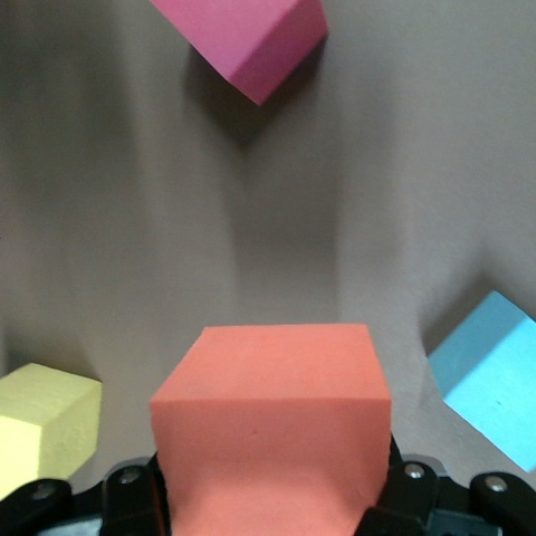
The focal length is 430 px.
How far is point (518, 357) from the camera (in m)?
0.212
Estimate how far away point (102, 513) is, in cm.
10.0
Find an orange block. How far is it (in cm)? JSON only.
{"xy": [271, 413], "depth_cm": 10.6}
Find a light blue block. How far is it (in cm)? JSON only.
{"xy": [505, 374], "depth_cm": 21.5}
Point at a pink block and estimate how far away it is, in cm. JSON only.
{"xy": [255, 41], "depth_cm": 20.1}
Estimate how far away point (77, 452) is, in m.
0.299
